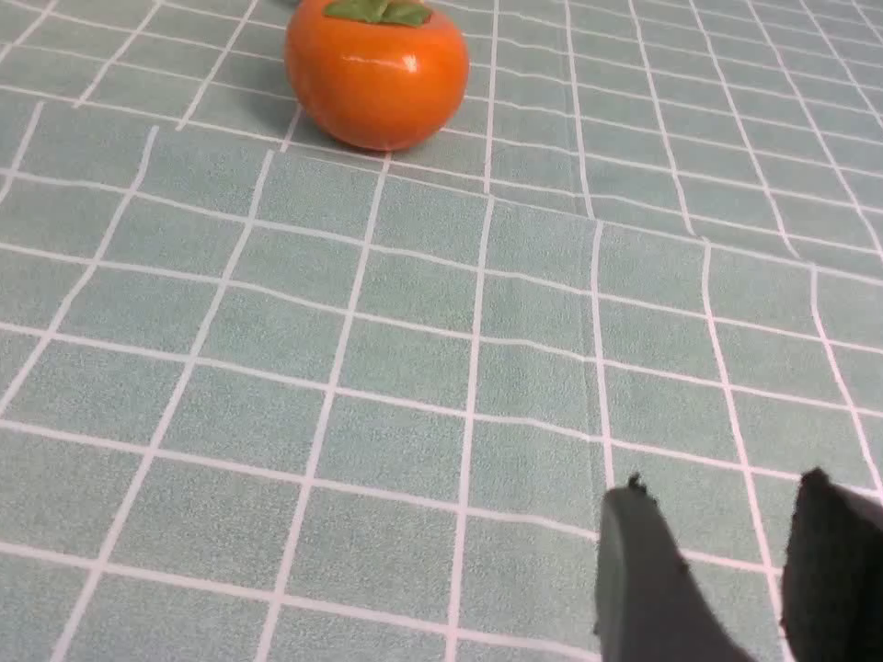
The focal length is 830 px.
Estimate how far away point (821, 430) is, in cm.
30.2
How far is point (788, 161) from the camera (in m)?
0.45
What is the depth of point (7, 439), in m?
0.25
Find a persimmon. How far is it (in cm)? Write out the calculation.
Position in the image: (377, 72)
Endpoints: (288, 76), (468, 76)
Size in pixels = 468 - 288 = 180 px
True size ≈ 8.0 cm
Distance from the camera = focal length * true size / size in pixels = 830 * 8.0 / 180 = 36.9 cm
